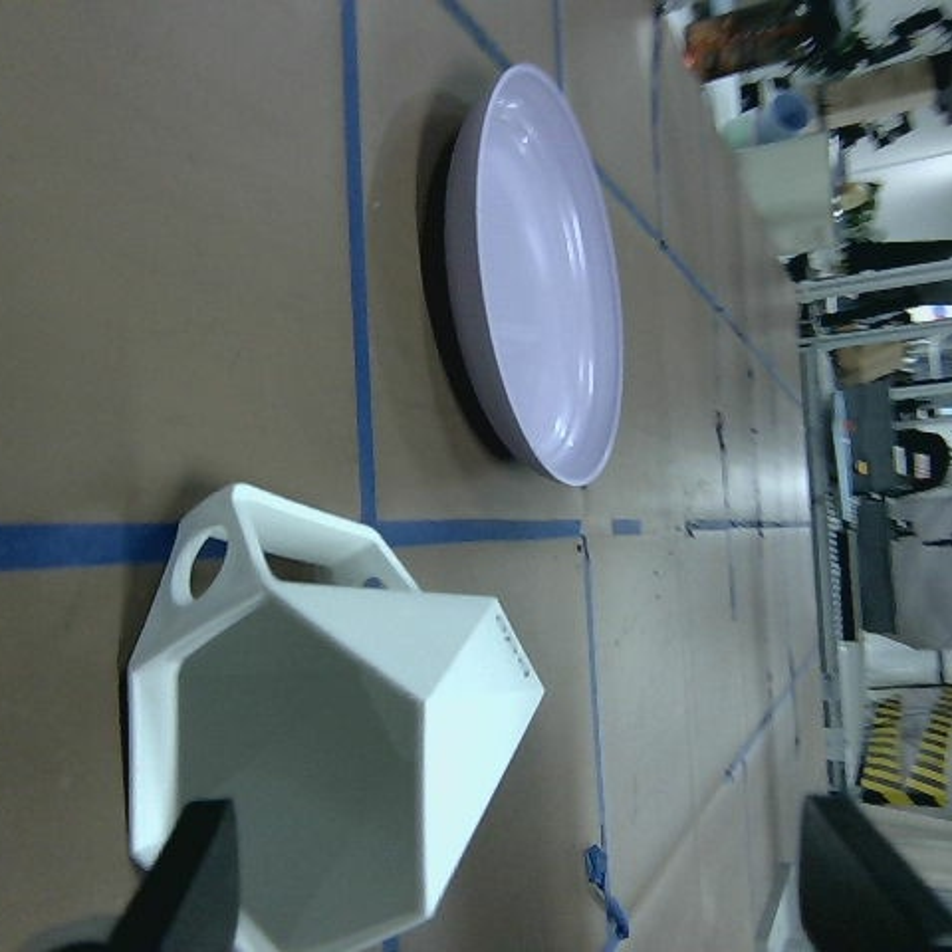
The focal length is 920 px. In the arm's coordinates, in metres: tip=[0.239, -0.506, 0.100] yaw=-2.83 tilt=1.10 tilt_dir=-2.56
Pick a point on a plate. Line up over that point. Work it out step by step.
Plate: at (532, 268)
Where the gripper would land: (104, 765)
Gap right in the picture ≈ 0.263 m
Gap up in the picture ≈ 0.204 m
Picture right, in the arm's axes = (cos(yaw), sin(yaw)) = (cos(-2.83), sin(-2.83)) = (-0.952, -0.307)
Picture up, in the arm's axes = (-sin(yaw), cos(yaw)) = (0.307, -0.952)
Move = gap right · picture right + gap up · picture up = 0.263 · (-0.952, -0.307) + 0.204 · (0.307, -0.952) = (-0.188, -0.275) m
Goal = tip + move = (0.239, -0.506) + (-0.188, -0.275) = (0.051, -0.781) m
Length of the move = √((-0.188)² + (-0.275)²) = 0.333 m
Already lined up (within 0.02 m)? 0.333 ≥ 0.02, so no
